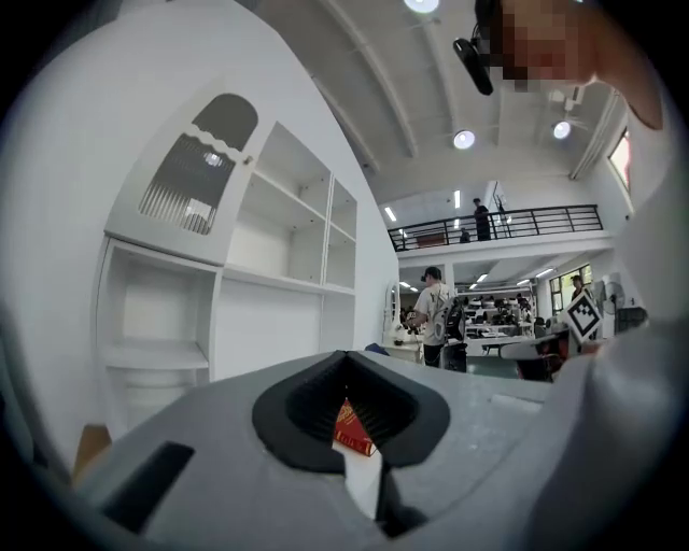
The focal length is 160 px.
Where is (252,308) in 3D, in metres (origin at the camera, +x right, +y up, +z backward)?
(-0.411, -0.161, -0.662)

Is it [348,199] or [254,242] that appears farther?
[348,199]

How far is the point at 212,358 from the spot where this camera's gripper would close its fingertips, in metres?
0.435

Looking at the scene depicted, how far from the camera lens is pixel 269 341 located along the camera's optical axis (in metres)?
0.713

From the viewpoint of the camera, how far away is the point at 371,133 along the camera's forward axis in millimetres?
4349

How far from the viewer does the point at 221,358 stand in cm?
51.1

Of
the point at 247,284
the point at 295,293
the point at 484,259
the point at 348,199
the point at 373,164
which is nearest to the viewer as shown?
the point at 247,284

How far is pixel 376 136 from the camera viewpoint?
4399mm

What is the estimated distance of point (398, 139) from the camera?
4401 mm

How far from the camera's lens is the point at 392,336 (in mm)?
1963

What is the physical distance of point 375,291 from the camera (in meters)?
1.877

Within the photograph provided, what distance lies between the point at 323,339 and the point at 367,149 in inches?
242.52

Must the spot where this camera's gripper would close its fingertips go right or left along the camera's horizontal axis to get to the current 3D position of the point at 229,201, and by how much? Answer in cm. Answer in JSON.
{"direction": "left", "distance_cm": 32.4}

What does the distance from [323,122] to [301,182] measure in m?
0.918

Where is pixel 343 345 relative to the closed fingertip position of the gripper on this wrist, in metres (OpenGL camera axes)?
(-0.011, -0.381, -0.799)

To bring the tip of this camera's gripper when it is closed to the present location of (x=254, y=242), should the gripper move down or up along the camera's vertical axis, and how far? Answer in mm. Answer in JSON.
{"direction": "up", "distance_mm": 190}

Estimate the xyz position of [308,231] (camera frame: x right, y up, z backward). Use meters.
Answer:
(-0.183, 0.208, -0.803)

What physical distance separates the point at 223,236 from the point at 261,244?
0.357 m

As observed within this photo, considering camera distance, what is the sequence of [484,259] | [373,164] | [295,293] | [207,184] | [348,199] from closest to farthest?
[207,184] < [295,293] < [348,199] < [484,259] < [373,164]

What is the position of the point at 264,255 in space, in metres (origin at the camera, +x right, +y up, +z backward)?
(-0.378, 0.080, -0.719)

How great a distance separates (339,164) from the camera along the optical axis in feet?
4.574

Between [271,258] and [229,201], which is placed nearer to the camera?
[229,201]

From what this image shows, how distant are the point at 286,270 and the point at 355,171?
5.003ft

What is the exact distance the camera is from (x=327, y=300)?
1.037 meters

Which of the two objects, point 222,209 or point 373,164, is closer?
point 222,209

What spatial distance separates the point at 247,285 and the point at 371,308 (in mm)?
1368

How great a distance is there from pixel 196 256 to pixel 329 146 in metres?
1.485
